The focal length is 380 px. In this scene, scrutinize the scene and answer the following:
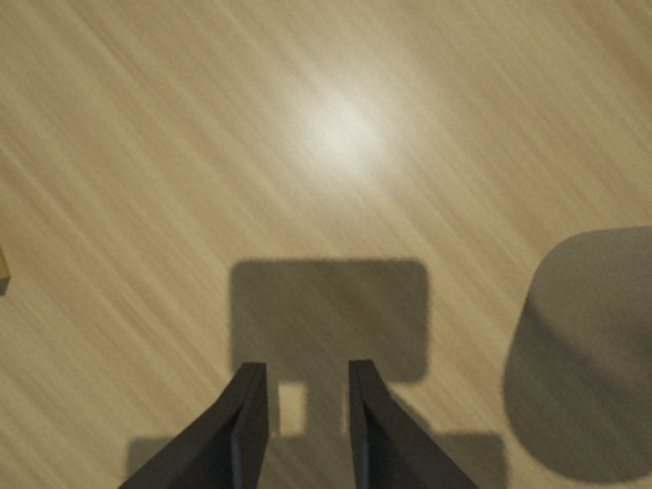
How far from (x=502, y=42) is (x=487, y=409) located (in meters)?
0.13

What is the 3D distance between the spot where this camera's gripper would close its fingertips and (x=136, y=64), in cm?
12.4

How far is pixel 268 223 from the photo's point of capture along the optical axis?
0.440 feet

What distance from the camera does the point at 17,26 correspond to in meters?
0.13

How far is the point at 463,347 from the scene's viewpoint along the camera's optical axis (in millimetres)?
135

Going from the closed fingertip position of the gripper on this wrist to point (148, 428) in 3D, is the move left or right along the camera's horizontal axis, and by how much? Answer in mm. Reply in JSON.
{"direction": "left", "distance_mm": 60}

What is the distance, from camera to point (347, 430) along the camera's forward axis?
5.46 inches

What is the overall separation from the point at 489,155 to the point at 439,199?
0.073ft

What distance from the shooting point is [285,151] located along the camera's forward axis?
0.434 feet

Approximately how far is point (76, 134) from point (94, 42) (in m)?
0.03

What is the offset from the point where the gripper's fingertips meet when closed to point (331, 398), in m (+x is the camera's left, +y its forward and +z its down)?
(-0.007, 0.027, 0.011)

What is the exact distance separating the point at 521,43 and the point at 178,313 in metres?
0.15

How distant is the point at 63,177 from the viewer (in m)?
0.14

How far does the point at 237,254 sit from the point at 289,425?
0.07 metres

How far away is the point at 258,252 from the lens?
0.443 feet

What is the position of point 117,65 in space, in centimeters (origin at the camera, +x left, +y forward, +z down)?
(7.2, 13.2, -6.1)

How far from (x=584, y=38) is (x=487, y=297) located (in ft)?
0.30

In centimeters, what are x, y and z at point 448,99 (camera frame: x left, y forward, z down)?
(-4.1, 12.9, -4.9)

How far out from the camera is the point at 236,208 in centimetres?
13.4

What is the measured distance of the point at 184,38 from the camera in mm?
130

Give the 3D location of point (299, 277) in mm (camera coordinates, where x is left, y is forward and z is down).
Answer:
(10, 135, 12)
